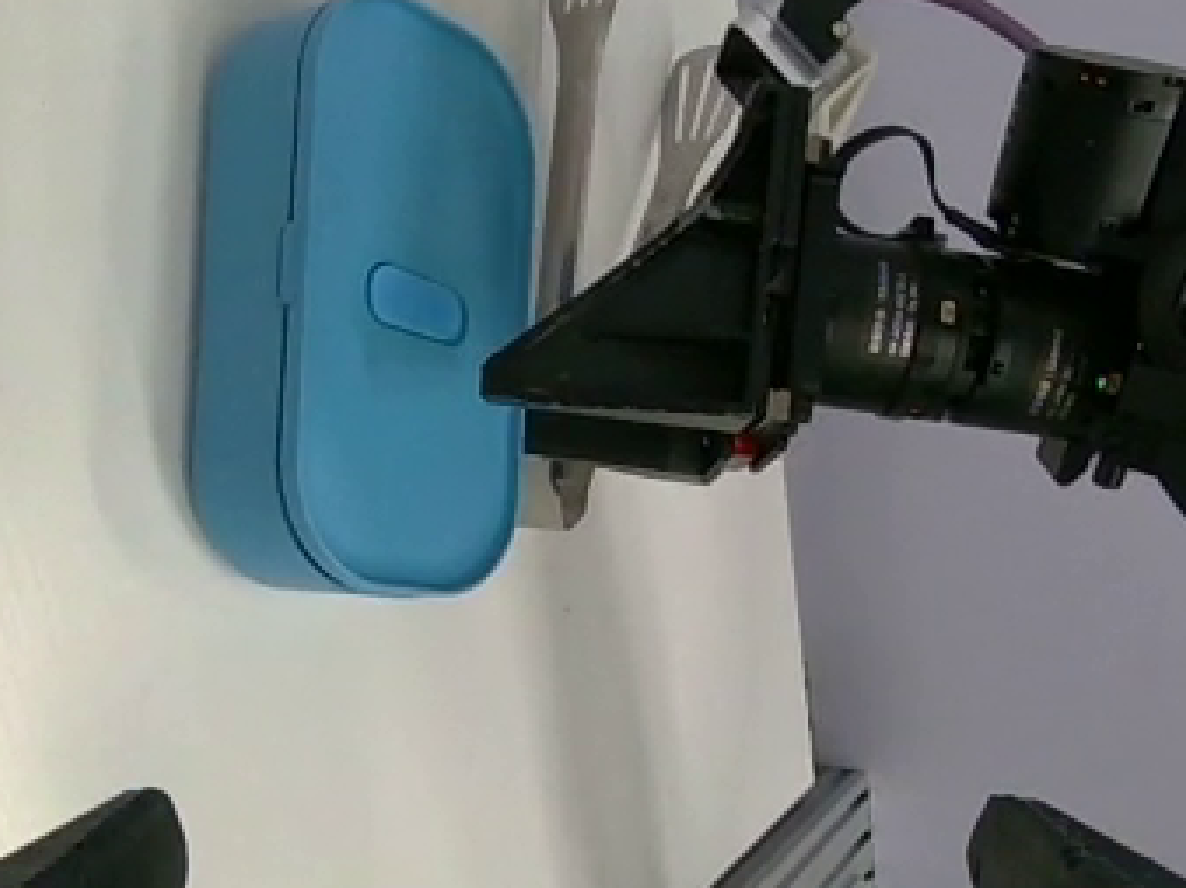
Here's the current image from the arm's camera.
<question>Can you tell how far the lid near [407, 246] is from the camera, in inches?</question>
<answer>17.4</answer>
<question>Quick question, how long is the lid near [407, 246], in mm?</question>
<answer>190</answer>
